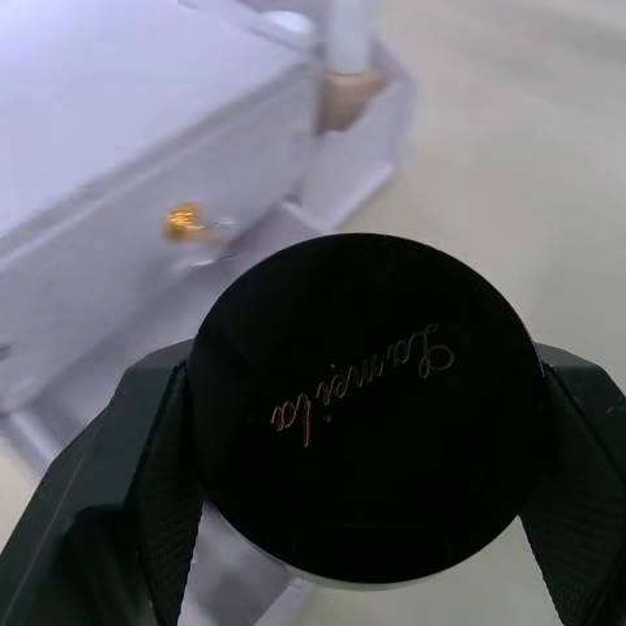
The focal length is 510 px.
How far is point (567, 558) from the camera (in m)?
0.067
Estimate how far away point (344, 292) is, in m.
0.077
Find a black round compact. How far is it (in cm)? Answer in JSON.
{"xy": [371, 397], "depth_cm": 7.3}
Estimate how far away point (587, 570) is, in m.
0.063
